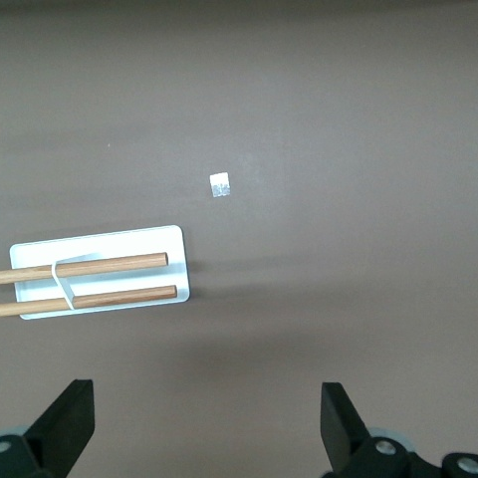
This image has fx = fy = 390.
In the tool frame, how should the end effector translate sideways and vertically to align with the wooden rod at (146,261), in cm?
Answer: 8.0 to the left and 2.2 up
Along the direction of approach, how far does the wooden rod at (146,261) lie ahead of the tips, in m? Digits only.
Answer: 0.242
